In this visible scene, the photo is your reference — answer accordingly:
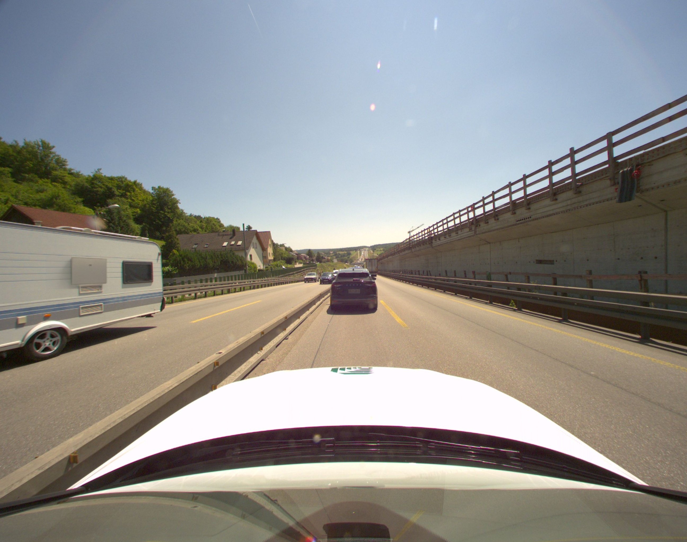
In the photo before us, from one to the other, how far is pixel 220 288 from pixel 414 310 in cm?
1426

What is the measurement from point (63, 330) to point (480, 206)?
19299 mm

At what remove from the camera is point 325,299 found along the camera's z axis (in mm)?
13628

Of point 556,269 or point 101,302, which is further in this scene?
point 556,269

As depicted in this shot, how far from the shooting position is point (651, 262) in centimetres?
847

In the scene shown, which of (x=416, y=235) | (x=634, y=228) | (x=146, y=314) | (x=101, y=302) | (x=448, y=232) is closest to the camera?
(x=101, y=302)

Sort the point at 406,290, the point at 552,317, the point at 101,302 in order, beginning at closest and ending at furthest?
the point at 101,302, the point at 552,317, the point at 406,290

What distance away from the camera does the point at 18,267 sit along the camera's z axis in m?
4.42

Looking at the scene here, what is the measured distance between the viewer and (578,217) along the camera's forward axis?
34.1 feet

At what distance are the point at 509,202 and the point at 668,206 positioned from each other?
20.9ft

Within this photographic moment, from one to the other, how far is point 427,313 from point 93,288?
350 inches

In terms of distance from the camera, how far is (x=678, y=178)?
22.5 feet

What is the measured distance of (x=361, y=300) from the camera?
893cm

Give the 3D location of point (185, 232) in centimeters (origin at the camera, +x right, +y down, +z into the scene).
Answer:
(-4464, -1002, 7037)

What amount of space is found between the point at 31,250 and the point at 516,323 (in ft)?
34.9

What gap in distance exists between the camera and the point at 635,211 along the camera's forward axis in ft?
28.3

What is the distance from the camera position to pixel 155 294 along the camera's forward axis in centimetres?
733

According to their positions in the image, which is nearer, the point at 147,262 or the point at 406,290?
the point at 147,262

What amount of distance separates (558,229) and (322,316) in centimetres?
1169

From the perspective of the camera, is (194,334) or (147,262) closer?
(194,334)

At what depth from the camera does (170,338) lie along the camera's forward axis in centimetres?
603

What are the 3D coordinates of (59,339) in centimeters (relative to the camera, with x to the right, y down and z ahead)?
(-584, 141, 520)

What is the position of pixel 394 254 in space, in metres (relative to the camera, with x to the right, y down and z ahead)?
(9.73, -2.99, 53.90)
